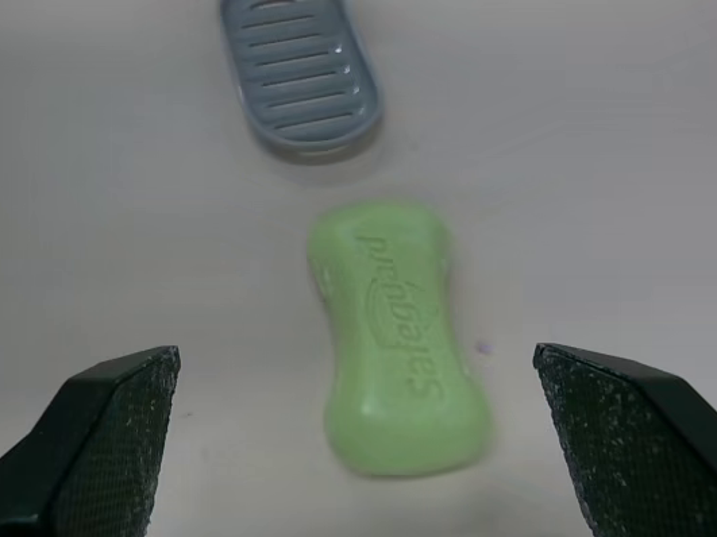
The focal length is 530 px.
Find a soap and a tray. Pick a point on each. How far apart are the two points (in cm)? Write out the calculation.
Soap: pixel (396, 337), depth ~ 16.2 cm
Tray: pixel (300, 74), depth ~ 21.7 cm
Offset in the image plane ~ 11.2 cm
Depth offset = 21.7 - 16.2 = 5.5 cm
Total distance = sqrt(offset in the image plane**2 + depth offset**2) = sqrt(11.2**2 + 5.5**2) = 12.5 cm
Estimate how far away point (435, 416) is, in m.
0.15
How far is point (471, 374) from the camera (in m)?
0.16
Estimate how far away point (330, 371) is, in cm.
16.7
